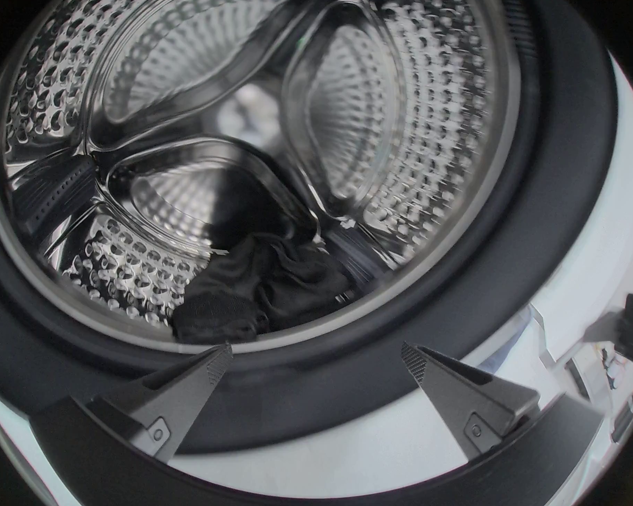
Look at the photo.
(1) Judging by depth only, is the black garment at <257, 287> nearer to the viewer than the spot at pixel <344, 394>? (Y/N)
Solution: N
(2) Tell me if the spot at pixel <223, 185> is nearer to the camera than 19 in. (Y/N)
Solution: Y
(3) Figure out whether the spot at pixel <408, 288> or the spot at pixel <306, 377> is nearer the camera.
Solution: spot at pixel <306, 377>
